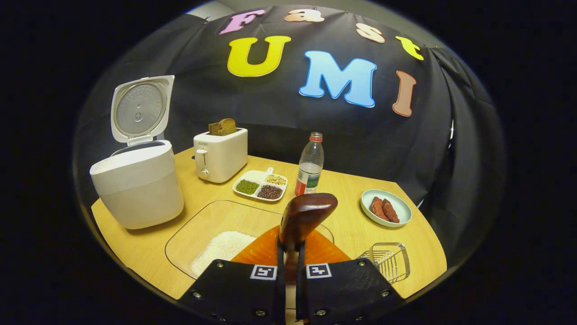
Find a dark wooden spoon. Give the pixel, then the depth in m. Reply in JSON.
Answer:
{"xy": [309, 214], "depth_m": 0.075}

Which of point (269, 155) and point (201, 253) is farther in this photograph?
point (269, 155)

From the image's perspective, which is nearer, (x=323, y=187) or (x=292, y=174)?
(x=323, y=187)

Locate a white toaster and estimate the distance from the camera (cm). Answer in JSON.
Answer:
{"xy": [220, 153], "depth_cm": 40.9}

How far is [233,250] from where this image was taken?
220mm

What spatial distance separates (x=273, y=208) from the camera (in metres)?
0.38

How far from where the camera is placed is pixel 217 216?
30.9 centimetres

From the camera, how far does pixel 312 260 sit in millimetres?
75

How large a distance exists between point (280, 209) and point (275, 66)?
0.68 metres

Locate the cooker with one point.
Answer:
(135,185)

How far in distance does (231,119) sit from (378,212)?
0.60 m

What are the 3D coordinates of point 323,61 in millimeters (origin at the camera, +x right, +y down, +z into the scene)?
(159, -546, 498)

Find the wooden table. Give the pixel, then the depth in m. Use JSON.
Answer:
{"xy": [351, 225], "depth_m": 0.331}

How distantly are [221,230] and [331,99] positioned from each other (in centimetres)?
67.9

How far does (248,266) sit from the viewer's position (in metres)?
0.06

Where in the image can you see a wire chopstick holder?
[388,259]

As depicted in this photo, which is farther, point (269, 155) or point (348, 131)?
point (269, 155)

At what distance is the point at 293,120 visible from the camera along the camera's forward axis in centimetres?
63.9

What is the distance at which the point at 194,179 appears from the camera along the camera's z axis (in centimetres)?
44.2

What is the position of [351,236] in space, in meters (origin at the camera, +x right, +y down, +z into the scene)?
(0.154, 0.201, 0.293)

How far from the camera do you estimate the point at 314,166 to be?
352 mm

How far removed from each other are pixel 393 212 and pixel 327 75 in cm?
67.9

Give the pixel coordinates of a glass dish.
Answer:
(198,225)
